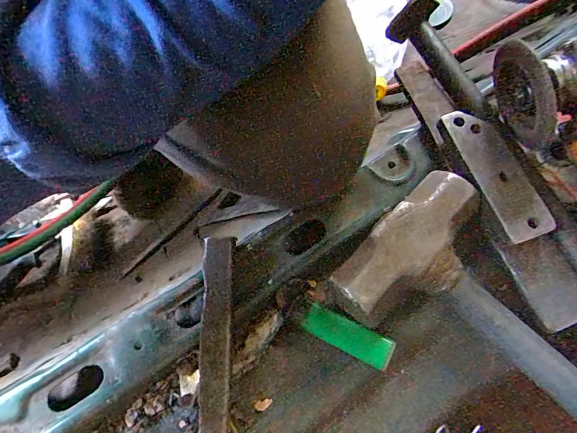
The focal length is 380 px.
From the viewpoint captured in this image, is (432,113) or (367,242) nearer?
(367,242)

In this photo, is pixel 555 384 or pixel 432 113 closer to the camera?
pixel 555 384

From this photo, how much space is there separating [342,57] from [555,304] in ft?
0.769

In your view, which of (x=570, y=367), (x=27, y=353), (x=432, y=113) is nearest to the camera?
(x=570, y=367)

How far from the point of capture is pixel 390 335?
10.77 inches

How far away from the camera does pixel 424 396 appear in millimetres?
277

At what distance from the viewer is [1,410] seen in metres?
0.261

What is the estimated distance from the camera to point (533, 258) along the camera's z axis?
0.295 metres

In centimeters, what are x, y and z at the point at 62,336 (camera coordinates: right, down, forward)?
(-22.3, 11.9, 37.9)

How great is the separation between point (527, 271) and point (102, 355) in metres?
0.323

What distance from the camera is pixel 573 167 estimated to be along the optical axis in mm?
304

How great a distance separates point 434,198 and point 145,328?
0.235 meters

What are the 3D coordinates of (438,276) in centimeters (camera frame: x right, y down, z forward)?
(10.6, 4.2, 27.0)

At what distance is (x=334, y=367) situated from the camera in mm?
279

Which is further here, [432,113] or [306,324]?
[432,113]

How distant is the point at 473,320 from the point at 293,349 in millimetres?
131

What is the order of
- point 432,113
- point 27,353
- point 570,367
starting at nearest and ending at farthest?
point 570,367 → point 432,113 → point 27,353

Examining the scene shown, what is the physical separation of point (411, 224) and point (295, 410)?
0.157 metres

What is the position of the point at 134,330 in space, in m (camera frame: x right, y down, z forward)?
(-0.114, 0.084, 0.284)

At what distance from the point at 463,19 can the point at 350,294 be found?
706mm

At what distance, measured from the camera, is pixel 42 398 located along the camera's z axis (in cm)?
26.7

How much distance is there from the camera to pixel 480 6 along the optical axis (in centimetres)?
70.9

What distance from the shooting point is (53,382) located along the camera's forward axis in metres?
0.271
